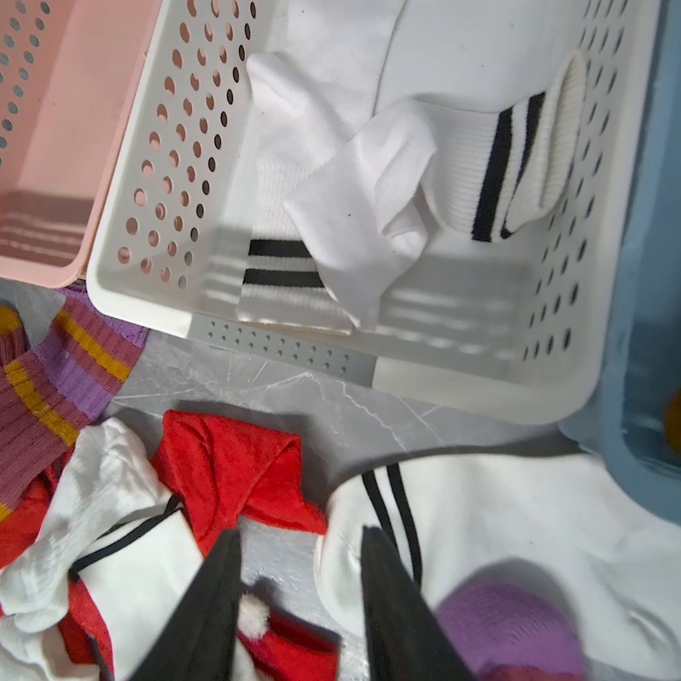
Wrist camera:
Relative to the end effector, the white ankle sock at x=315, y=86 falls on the right.
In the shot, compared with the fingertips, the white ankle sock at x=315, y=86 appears higher.
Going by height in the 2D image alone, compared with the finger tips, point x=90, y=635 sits lower.
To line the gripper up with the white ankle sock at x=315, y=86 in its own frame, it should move 1 cm to the right and 11 cm up.
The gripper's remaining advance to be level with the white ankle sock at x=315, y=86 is 23 cm.
